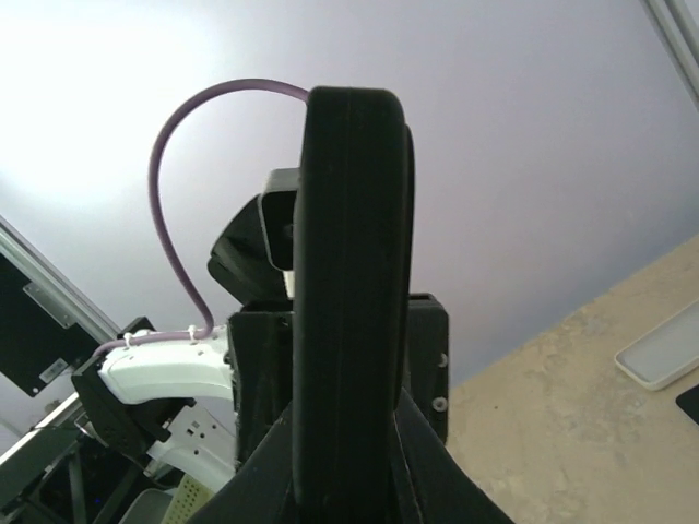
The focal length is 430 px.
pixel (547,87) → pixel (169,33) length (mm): 571
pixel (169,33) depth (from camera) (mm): 634
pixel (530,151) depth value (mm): 667
